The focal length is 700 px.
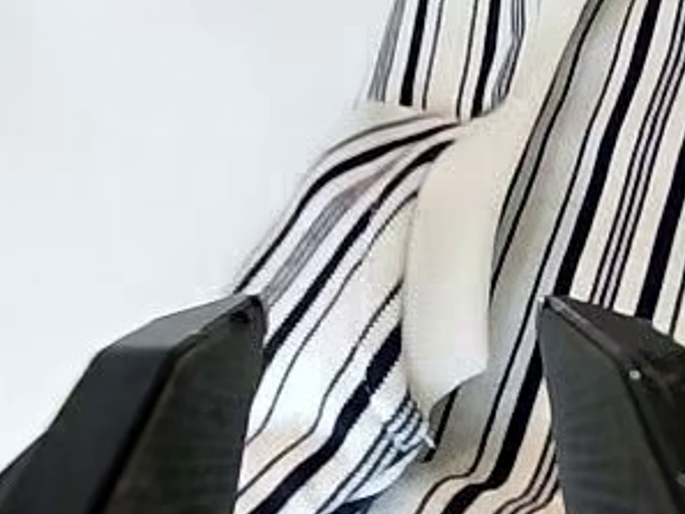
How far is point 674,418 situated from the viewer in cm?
6.3

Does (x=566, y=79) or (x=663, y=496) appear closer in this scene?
(x=663, y=496)

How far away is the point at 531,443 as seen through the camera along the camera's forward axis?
0.494ft

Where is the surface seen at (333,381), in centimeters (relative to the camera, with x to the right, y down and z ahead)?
(-0.2, 2.8, 15.8)

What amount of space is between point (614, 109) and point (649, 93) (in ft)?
0.034

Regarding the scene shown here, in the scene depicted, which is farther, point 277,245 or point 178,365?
point 277,245

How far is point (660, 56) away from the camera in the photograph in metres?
0.190

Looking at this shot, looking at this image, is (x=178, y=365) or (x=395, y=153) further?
(x=395, y=153)

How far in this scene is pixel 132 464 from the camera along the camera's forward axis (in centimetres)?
6.4

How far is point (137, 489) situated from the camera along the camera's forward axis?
0.064 m

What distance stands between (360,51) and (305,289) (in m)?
0.093

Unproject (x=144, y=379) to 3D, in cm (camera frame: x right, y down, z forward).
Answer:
(-2.0, 1.2, 7.2)

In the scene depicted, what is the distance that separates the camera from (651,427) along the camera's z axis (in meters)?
0.063

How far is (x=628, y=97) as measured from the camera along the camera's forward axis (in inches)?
7.38

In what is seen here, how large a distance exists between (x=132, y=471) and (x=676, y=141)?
0.161 metres

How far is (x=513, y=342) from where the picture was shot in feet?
0.543
